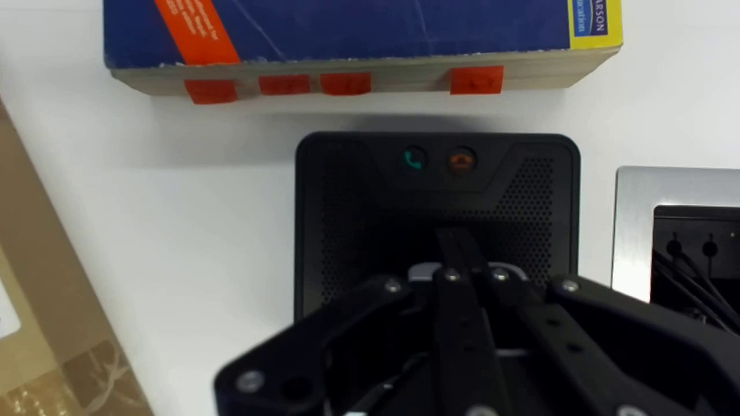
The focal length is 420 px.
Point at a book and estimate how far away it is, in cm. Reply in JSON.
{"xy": [347, 31], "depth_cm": 20.2}
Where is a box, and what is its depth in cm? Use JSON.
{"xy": [364, 174], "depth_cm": 17.8}
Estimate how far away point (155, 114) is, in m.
0.249
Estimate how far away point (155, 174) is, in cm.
25.0
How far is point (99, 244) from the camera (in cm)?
25.2
